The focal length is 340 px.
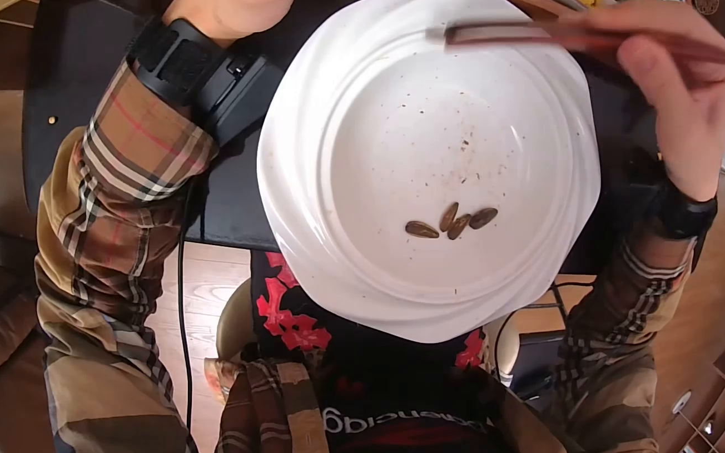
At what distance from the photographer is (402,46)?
15.9 centimetres

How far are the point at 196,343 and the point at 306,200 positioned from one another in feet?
3.750

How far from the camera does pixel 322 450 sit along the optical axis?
0.202m

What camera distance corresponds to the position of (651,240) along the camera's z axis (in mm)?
187

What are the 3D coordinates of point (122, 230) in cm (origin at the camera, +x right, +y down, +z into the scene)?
(-13.9, 0.3, 16.3)

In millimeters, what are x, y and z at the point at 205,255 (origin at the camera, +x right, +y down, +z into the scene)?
(-510, 98, 1027)

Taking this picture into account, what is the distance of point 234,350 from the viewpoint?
50.0cm

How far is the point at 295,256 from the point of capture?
0.193 meters

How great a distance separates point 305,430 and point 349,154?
204mm

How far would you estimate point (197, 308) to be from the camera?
1026 millimetres

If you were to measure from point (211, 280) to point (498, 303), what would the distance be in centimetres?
101.8

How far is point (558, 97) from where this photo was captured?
17.7 cm

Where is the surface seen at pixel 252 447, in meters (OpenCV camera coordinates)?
(-0.082, 0.166, 0.207)

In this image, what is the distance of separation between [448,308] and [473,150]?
0.106m

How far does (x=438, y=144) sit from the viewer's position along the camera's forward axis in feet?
0.700

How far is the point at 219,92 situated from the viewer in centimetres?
15.9
